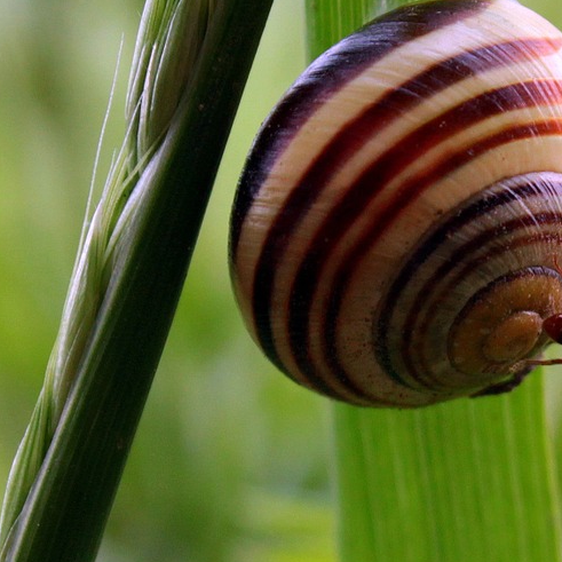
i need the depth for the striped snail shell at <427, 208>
That's 83 millimeters.
